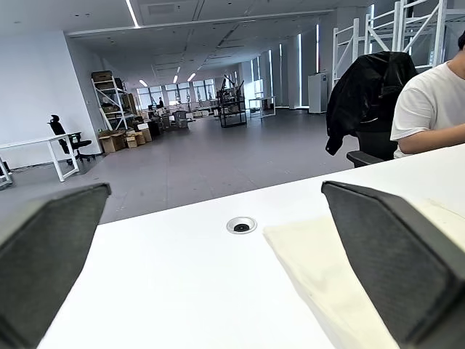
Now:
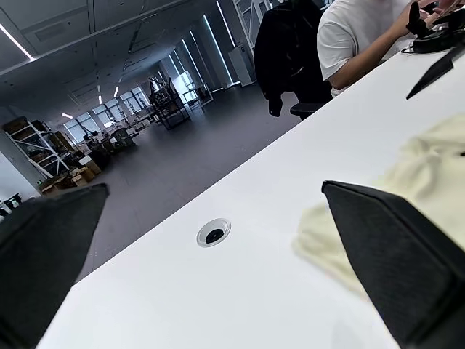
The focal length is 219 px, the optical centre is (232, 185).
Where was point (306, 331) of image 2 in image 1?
[290, 314]
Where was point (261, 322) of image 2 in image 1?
[259, 297]
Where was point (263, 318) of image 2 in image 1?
[261, 295]
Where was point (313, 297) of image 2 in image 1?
[304, 297]
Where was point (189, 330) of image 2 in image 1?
[205, 282]
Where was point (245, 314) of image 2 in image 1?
[249, 288]
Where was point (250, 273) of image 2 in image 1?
[261, 264]
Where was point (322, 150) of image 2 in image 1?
hidden
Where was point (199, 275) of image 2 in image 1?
[221, 251]
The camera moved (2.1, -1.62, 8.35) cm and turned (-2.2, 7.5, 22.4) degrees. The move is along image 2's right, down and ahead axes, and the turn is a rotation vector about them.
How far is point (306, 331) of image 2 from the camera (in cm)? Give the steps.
Same point in image 1: (290, 314)
Lens distortion: small
With the camera's turn undone = (290, 314) rotated by (2.2, -7.5, -22.4) degrees = (300, 274)
Disparity in y = 274 - 331 = -57 px
Pixels from centre = 274 - 185 = 89 px
Depth = (focal length * move down - pixels from centre * move ahead) / disparity = (219 * (-1.62) - 89 * 8.35) / (-57) = (-354.78 - 743.15) / (-57) = -1097.93 / (-57) = 19.3 cm
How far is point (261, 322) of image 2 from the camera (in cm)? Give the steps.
Same point in image 1: (259, 297)
Lens distortion: small
With the camera's turn undone = (259, 297) rotated by (2.2, -7.5, -22.4) degrees = (268, 272)
Disparity in y = 272 - 322 = -50 px
Pixels from centre = 272 - 185 = 87 px
Depth = (focal length * move down - pixels from centre * move ahead) / disparity = (219 * (-1.62) - 87 * 8.35) / (-50) = (-354.78 - 726.45) / (-50) = -1081.23 / (-50) = 21.6 cm
